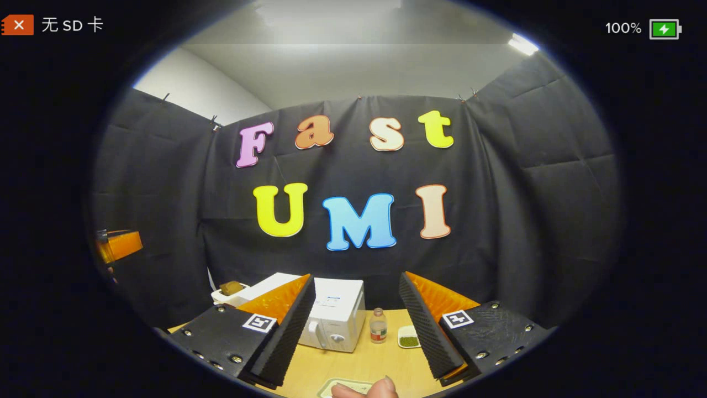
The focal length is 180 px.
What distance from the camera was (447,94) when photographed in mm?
1951

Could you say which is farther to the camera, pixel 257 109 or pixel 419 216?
pixel 257 109

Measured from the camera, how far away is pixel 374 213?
766mm

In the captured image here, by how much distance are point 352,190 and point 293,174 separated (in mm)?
319

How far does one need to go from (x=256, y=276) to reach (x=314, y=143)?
0.89m

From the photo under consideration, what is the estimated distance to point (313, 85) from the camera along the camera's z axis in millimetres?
1999

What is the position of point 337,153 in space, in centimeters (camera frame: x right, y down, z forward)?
(-8.4, -27.2, 83.9)

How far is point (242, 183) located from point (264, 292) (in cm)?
69.5

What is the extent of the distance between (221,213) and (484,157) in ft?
5.05

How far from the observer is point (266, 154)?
0.89 m

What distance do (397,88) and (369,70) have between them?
22.07 inches

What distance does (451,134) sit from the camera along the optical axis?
2.613 ft

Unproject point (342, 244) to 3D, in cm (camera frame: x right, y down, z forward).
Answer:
(-5.1, 20.8, 76.3)

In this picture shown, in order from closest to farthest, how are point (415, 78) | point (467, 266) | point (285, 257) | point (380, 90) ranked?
1. point (467, 266)
2. point (285, 257)
3. point (415, 78)
4. point (380, 90)

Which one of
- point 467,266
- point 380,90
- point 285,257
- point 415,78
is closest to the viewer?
point 467,266

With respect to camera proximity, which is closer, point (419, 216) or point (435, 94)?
point (419, 216)

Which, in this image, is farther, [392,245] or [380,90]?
[380,90]

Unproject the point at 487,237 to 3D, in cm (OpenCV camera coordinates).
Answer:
(62.9, 18.6, 64.2)

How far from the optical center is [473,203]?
712 mm

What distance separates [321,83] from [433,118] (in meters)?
2.01

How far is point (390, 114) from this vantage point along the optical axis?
2.843 ft

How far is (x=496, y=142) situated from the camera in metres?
0.62

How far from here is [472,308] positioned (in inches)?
2.53
